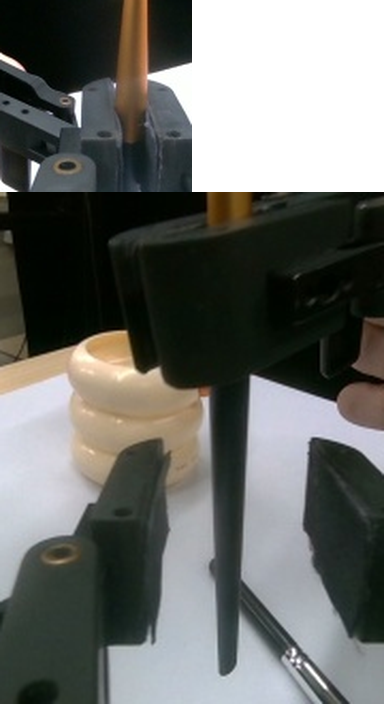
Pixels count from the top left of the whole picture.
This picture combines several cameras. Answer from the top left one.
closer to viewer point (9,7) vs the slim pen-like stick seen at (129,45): slim pen-like stick seen at (129,45)
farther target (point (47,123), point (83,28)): point (83,28)
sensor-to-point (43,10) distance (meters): 1.222
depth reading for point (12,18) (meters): 1.203
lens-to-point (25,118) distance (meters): 0.152
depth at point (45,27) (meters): 1.248
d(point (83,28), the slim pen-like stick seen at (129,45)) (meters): 1.231
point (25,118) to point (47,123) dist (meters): 0.009
